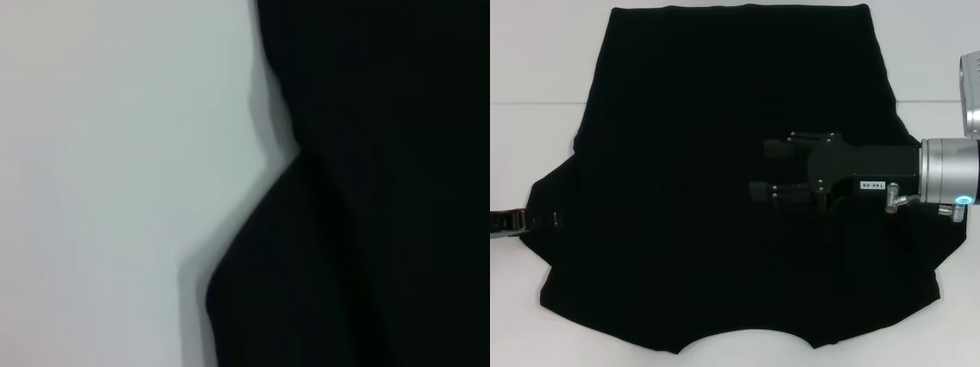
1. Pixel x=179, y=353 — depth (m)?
0.208 metres
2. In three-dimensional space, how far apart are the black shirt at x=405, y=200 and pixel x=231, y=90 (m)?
0.093 metres
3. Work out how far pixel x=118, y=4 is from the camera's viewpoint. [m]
0.291 metres
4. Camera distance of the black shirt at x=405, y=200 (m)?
0.283 metres
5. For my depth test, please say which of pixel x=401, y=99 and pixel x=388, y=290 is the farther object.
Pixel x=401, y=99
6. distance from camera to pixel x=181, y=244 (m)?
0.233 metres
